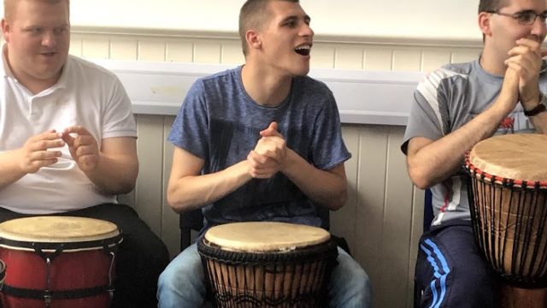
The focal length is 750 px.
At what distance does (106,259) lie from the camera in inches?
82.3

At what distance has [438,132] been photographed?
234 centimetres

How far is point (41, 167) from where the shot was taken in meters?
2.31

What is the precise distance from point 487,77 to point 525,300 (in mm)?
747

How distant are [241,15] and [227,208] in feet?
2.02

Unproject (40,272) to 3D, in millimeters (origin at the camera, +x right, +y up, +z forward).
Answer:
(-620, -315, 2002)

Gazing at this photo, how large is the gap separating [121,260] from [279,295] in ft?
2.00

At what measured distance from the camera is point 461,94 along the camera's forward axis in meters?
2.37

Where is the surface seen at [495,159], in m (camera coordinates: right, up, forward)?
(0.57, -0.01, 1.95)

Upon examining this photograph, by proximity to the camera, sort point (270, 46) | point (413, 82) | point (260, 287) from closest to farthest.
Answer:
point (260, 287) < point (270, 46) < point (413, 82)

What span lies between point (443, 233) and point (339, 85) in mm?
752

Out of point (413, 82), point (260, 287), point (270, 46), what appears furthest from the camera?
point (413, 82)

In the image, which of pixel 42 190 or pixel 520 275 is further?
pixel 42 190

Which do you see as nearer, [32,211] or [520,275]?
[520,275]

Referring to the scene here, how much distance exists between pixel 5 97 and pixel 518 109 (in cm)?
166

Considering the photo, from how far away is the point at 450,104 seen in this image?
237cm

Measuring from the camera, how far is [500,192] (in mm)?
1927

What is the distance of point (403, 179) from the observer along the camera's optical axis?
284 centimetres

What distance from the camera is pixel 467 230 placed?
224 cm

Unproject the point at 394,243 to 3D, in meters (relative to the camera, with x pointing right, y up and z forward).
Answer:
(0.46, -0.34, 2.88)

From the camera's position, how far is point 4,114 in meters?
2.47

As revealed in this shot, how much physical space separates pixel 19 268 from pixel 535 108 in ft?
5.06

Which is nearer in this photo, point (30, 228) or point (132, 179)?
point (30, 228)
